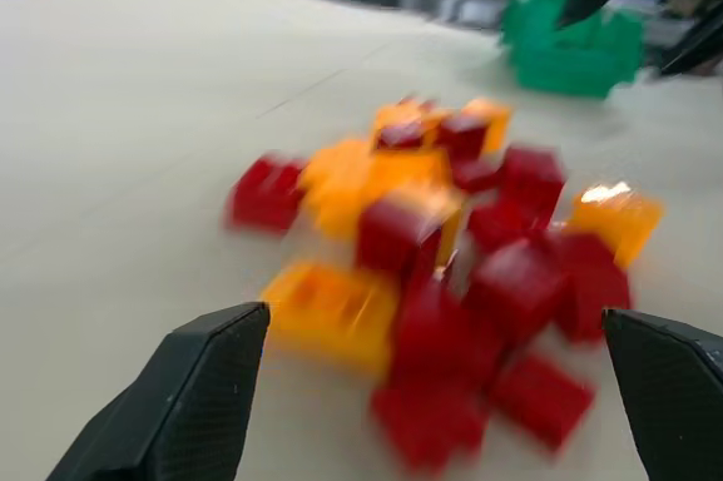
> Judging by the image, how wide do you think the block at pixel (533,392) is? (in centimeters) Tell me briefly.
Something like 3.1 centimeters.
